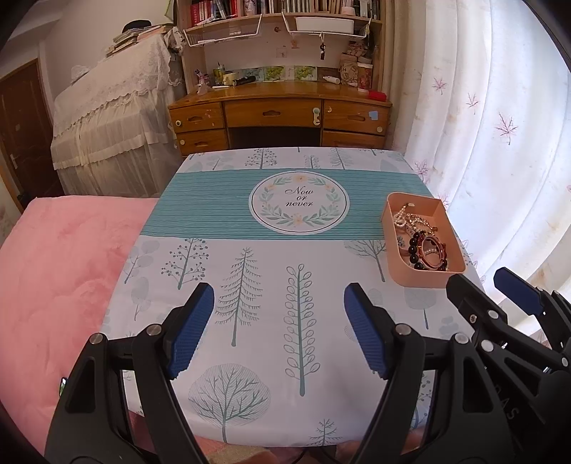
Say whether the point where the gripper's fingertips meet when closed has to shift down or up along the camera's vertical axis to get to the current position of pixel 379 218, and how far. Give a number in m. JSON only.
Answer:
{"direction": "up", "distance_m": 0.045}

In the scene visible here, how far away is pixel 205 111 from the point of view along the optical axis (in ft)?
3.300

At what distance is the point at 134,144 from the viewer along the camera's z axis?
3.432 feet

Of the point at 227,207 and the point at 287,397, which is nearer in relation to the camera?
the point at 287,397

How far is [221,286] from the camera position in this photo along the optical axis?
0.310 meters

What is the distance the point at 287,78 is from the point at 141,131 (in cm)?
102.0

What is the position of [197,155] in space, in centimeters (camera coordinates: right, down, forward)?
(-25.6, -21.3, 62.3)

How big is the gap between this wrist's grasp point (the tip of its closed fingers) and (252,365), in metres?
0.172

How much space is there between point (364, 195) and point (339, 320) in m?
0.283

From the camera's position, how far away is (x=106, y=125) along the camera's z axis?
3.197ft

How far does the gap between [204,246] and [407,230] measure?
36.8 cm

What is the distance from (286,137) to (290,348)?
1037mm

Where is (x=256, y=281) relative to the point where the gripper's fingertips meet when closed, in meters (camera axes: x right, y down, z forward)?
(-0.034, 0.050, 0.184)

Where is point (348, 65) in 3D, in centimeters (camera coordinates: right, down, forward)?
(42.6, -99.1, 105.5)

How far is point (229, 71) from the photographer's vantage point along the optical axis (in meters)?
1.264

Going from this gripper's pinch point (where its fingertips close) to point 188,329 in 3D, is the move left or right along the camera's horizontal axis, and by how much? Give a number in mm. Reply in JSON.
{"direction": "left", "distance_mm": 38}

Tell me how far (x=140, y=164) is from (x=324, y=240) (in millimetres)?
1308

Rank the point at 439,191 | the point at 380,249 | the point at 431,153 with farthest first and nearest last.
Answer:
the point at 431,153
the point at 439,191
the point at 380,249

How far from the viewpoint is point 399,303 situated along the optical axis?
26.9 cm

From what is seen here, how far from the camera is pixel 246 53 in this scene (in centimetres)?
117.5

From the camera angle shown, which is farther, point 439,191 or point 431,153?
point 431,153

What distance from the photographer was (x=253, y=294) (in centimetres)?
29.9

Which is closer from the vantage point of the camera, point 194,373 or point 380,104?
point 194,373

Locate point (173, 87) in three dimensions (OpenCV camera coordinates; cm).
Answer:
(-66.9, -85.8, 105.9)

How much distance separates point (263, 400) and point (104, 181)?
1767mm

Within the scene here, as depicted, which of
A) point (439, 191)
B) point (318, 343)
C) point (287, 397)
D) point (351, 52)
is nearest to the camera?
point (287, 397)

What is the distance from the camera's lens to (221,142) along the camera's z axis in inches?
44.70
